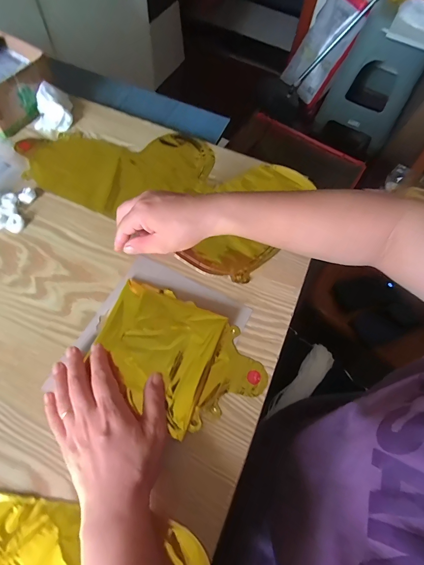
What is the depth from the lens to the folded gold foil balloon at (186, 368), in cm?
35.1
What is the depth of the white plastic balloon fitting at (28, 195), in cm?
43.6
